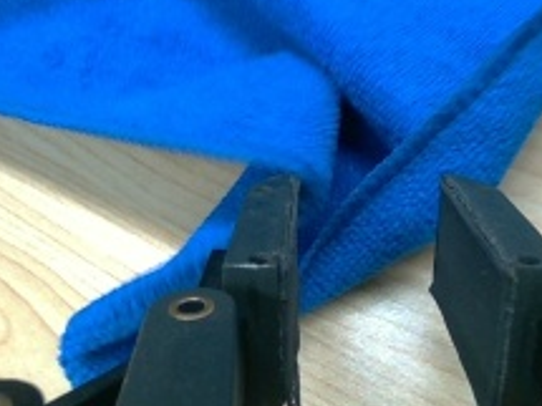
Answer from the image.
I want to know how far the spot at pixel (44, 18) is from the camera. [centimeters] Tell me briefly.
Roughly 20.1 centimeters.
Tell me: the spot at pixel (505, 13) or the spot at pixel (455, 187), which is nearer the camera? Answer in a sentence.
The spot at pixel (455, 187) is closer.
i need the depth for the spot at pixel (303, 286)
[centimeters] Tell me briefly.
Close to 12.1 centimeters.
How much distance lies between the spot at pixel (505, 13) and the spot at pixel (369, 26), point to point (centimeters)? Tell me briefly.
3.8 centimeters
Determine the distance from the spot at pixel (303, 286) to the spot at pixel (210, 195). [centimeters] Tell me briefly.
Roughly 4.8 centimeters in a straight line.
